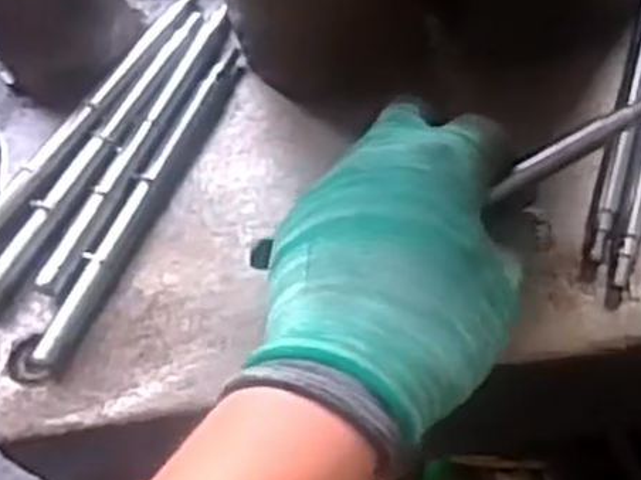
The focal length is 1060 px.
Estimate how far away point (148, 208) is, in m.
0.455
